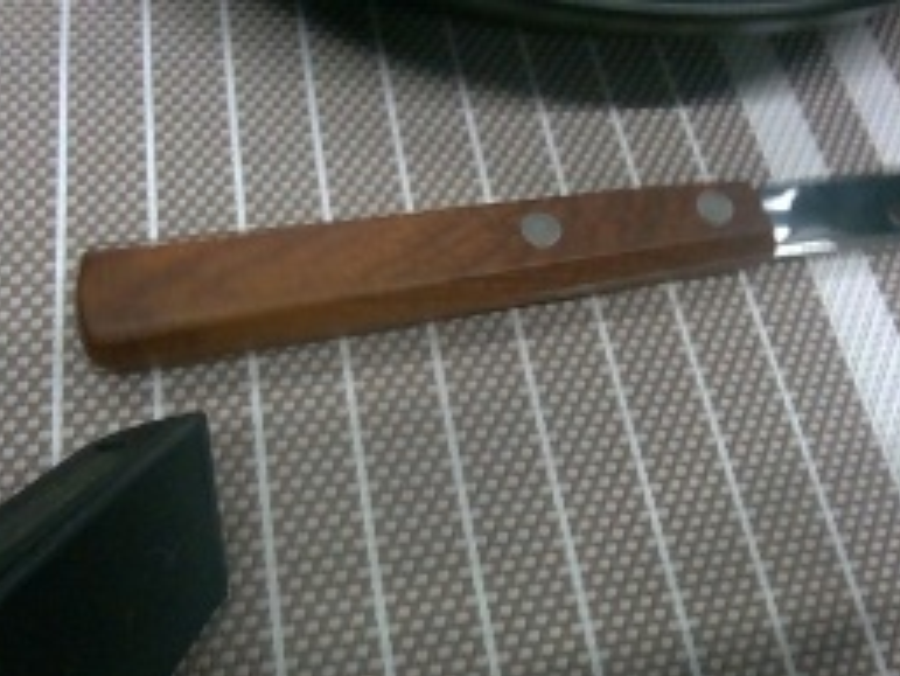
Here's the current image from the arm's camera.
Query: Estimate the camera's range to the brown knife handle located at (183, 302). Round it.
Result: That's 10 centimetres.
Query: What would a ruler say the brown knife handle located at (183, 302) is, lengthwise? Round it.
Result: About 10 centimetres, I think.
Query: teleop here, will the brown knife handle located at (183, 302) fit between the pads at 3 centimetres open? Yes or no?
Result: yes
